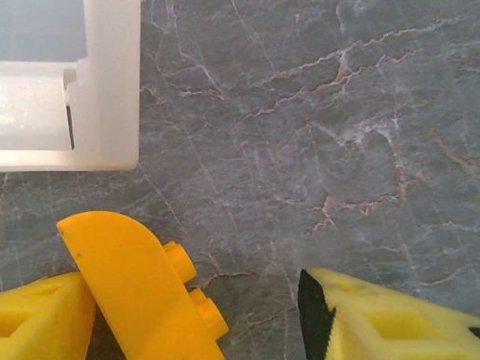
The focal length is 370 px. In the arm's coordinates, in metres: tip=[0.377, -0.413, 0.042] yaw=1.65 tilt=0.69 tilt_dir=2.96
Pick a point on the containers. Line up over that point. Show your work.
Containers: pixel (113, 69)
Where the gripper would land: (194, 288)
Offset right in the image ≈ -0.021 m
Offset up in the image ≈ 0.047 m
Image right, in the arm's axes = (cos(yaw), sin(yaw)) = (cos(1.65), sin(1.65)) = (-0.079, 0.997)
Image up, in the arm's axes = (-sin(yaw), cos(yaw)) = (-0.997, -0.079)
Move = offset right * image right + offset up * image up = -0.021 * (-0.079, 0.997) + 0.047 * (-0.997, -0.079) = (-0.045, -0.025) m
Target = tip + move = (0.377, -0.413) + (-0.045, -0.025) = (0.332, -0.438) m
Distance to move = sqrt((-0.045)^2 + (-0.025)^2) = 0.051 m
Lined up to begin with (within 0.02 m)? 0.051 >= 0.02, so no
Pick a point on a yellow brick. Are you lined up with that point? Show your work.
Yellow brick: pixel (146, 297)
Where the gripper would land: (194, 288)
Offset right in the image ≈ -0.013 m
Offset up in the image ≈ 0.000 m
Image right, in the arm's axes = (cos(yaw), sin(yaw)) = (cos(1.65), sin(1.65)) = (-0.079, 0.997)
Image up, in the arm's axes = (-sin(yaw), cos(yaw)) = (-0.997, -0.079)
Move = offset right * image right + offset up * image up = -0.013 * (-0.079, 0.997) + 0.000 * (-0.997, -0.079) = (0.001, -0.013) m
Target = tip + move = (0.377, -0.413) + (0.001, -0.013) = (0.378, -0.426) m
Distance to move = sqrt(0.001^2 + (-0.013)^2) = 0.013 m
Lined up (within 0.02 m)? 0.013 < 0.02, so yes
